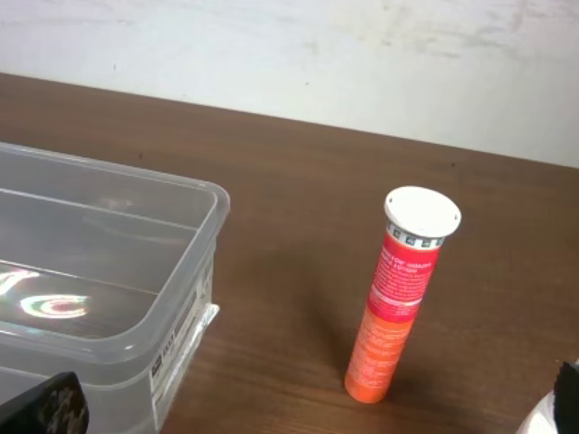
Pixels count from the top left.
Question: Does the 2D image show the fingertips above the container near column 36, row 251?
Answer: no

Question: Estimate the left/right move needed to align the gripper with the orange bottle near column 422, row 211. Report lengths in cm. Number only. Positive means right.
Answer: +5.5

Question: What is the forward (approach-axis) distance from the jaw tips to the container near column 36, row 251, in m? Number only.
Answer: 0.213

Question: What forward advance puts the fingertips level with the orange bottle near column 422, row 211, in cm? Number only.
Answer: 12.2

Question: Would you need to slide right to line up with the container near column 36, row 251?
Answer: no

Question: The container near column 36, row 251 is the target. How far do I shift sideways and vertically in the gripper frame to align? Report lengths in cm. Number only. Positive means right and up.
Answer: (-19.0, -7.6)

